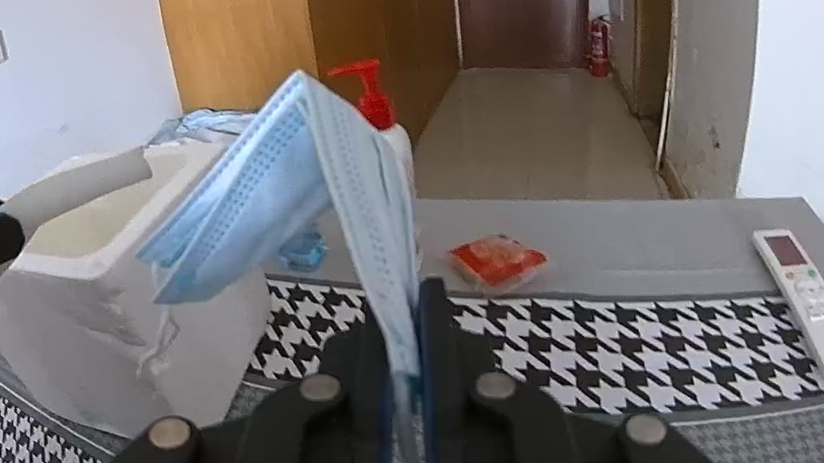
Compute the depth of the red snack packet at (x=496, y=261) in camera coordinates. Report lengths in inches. Close to 16.1 in.
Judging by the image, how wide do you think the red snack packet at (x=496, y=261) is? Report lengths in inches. 2.8 in, roughly.
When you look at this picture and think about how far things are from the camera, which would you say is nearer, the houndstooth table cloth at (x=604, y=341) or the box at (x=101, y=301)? The box, by the look of it.
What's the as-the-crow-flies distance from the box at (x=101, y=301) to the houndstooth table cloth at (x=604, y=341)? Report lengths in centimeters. About 33.8 cm apart.
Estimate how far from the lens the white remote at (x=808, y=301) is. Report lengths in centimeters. Estimated at 28.9 cm.
